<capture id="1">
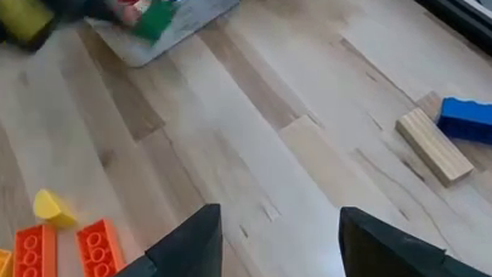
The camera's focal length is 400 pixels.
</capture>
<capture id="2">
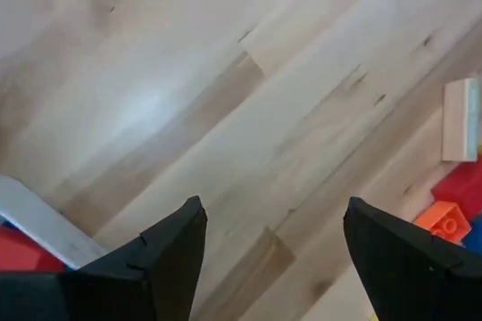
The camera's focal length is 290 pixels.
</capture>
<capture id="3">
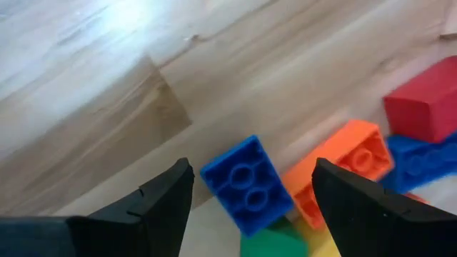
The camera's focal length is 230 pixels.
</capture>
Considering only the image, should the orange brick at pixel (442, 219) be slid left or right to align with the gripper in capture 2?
left
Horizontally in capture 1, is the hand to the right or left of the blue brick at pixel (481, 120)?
left
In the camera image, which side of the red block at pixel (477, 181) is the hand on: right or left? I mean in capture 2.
left
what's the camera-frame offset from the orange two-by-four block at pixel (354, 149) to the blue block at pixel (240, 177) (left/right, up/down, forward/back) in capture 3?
left 67 mm, down 12 mm, back 18 mm
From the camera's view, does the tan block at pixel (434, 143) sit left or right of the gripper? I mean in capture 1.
right
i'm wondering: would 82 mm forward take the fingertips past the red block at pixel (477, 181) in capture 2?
no
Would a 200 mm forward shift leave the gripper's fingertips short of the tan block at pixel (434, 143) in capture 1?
yes
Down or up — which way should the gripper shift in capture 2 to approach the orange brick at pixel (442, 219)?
down
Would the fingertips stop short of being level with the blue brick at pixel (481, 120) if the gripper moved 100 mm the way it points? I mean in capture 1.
yes
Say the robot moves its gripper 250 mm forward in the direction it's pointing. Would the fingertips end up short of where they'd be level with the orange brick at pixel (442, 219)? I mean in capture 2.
no
